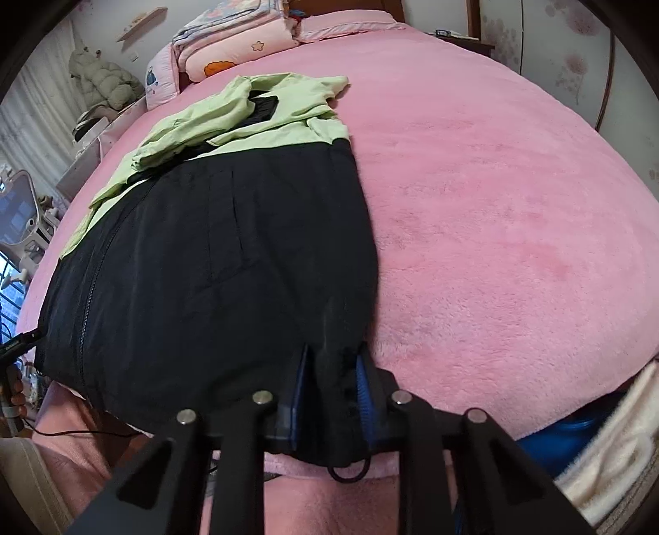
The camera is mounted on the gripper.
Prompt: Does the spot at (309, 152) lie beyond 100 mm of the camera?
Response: yes

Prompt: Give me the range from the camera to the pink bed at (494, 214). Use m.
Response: It's about 0.142 m away.

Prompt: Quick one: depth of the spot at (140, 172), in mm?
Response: Somewhere near 283 mm.

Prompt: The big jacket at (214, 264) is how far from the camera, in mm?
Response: Around 149 mm.

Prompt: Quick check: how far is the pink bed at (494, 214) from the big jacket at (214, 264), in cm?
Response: Roughly 18.9 cm in a straight line.

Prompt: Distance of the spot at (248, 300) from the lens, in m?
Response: 0.133 m, roughly.

